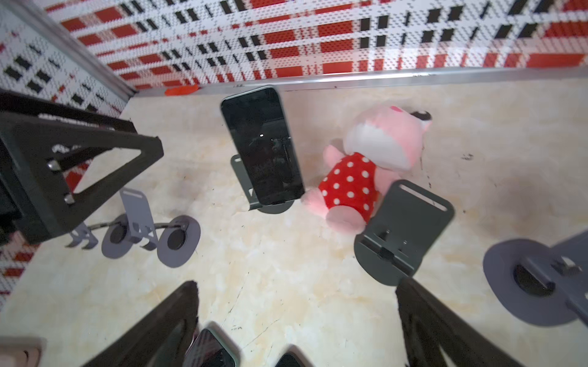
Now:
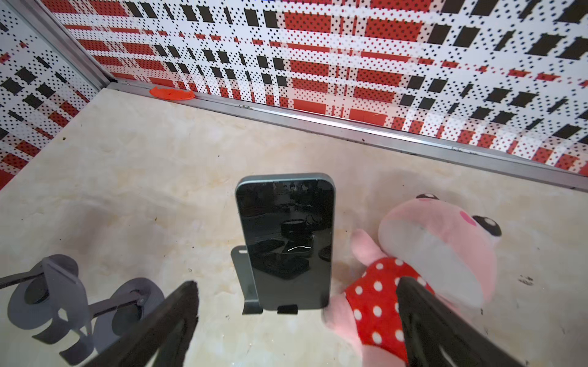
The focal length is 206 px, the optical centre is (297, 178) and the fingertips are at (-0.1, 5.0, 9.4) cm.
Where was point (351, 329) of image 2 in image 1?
[321, 203]
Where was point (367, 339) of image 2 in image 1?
[331, 205]
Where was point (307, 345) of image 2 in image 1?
[300, 232]
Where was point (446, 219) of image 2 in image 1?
[379, 112]
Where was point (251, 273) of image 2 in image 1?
[245, 175]
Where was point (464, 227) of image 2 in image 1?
[391, 114]
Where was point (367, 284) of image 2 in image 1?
[331, 173]
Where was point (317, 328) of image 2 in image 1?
[305, 219]
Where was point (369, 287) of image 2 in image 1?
[332, 175]
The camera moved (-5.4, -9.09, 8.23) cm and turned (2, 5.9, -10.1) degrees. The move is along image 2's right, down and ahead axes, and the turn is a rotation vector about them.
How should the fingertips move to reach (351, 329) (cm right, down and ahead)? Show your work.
Match in image 1: (321, 203)
Lens distortion: small
With the camera's turn undone = (321, 203) rotated by (-2, -5.9, 10.1) degrees = (294, 212)
Parallax in y = 212 - 329 = -117 px
Pixels from centre = 212 - 178 = 34 px
Depth = (focal length * move down - pixels from centre * move ahead) / parallax = (206 * (-9.09) - 34 * 8.23) / (-117) = (-1872.54 - 279.82) / (-117) = -2152.36 / (-117) = 18.4 cm
Right of the camera ~ 4.8 cm
Down from the camera ~ 12.7 cm
From the fingertips = (right, down, depth) - fingertips = (4.8, 12.7, 18.4) - (-0.1, 5.0, 9.4) = (4.9, 7.7, 9.0) cm
Between the fingers? no
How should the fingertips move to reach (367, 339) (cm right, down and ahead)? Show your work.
Match in image 1: (331, 205)
Lens distortion: small
With the camera's turn undone = (331, 205) rotated by (-2, -5.9, 10.1) degrees = (304, 216)
Parallax in y = 216 - 339 = -123 px
Pixels from centre = 216 - 178 = 38 px
Depth = (focal length * move down - pixels from centre * move ahead) / parallax = (206 * (-9.09) - 38 * 8.23) / (-123) = (-1872.54 - 312.74) / (-123) = -2185.28 / (-123) = 17.8 cm
Right of the camera ~ 6.0 cm
Down from the camera ~ 13.1 cm
From the fingertips = (right, down, depth) - fingertips = (6.0, 13.1, 17.8) - (-0.1, 5.0, 9.4) = (6.1, 8.1, 8.4) cm
Between the fingers? no
